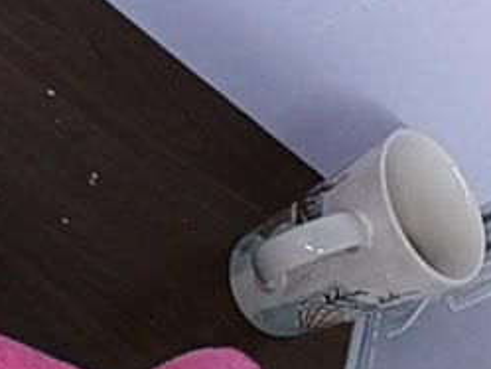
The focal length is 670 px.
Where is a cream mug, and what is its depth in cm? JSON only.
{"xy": [381, 237], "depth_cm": 31.7}
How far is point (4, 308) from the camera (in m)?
0.311
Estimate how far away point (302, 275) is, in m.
0.358
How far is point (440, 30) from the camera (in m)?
0.413
